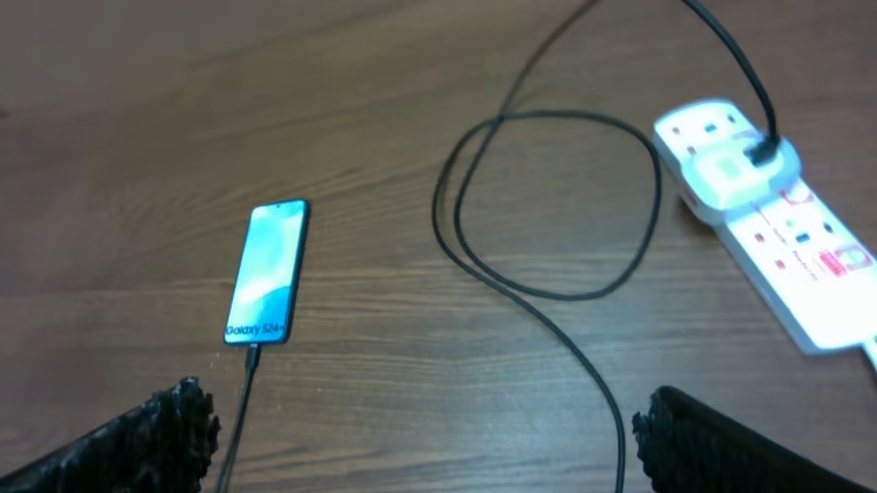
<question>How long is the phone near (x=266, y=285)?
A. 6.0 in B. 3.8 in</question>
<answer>A</answer>
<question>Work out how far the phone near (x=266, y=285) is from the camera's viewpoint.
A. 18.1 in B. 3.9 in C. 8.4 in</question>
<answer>A</answer>
